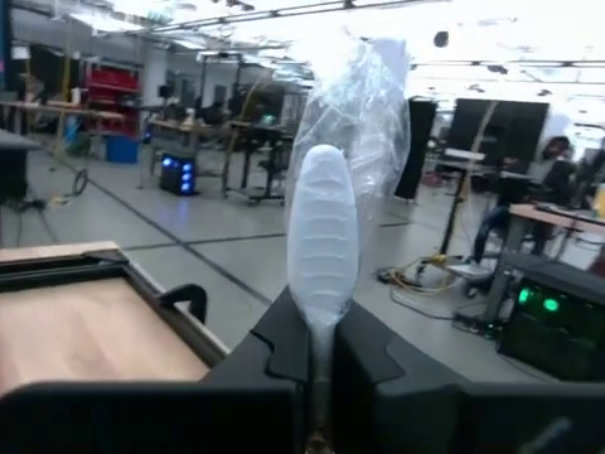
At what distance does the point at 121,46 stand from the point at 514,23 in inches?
194.59

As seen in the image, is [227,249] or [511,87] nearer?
[227,249]

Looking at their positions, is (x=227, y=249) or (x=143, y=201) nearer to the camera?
(x=227, y=249)

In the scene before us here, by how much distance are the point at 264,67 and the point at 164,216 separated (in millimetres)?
2738

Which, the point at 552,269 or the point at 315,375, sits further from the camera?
the point at 552,269

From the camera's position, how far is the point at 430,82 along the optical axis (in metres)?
5.502

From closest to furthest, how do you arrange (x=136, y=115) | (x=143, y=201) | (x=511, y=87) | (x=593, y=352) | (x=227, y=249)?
(x=593, y=352) → (x=227, y=249) → (x=143, y=201) → (x=511, y=87) → (x=136, y=115)

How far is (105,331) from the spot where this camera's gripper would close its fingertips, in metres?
0.493

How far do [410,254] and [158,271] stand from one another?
2.464 metres

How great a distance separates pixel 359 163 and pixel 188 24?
6243 mm

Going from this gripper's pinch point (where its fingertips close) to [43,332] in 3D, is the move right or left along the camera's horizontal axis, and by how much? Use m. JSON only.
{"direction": "left", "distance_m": 0.324}

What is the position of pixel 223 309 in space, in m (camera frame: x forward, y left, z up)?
(2.427, 0.474, -0.494)

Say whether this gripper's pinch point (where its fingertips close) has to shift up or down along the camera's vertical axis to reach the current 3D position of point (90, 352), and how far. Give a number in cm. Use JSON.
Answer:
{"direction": "down", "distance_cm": 12.9}

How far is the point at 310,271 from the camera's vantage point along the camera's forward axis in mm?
86

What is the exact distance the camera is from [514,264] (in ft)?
8.377

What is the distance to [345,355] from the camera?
0.238ft

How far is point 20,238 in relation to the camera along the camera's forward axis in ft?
9.321

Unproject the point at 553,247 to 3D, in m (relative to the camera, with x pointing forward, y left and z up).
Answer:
(3.034, -1.782, -0.148)

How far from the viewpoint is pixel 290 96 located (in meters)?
4.910

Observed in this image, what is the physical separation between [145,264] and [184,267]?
27.6 centimetres

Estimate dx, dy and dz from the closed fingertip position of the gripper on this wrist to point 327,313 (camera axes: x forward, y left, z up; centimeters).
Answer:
(-2.6, -0.2, 0.1)

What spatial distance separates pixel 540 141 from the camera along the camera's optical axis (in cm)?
285.2

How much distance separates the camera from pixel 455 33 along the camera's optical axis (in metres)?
5.289

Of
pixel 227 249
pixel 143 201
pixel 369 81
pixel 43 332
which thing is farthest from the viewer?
pixel 143 201

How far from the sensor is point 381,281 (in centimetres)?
335.7

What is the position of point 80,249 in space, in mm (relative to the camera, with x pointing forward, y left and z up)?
(727, 411, -41)

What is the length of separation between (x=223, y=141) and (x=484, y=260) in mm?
3496
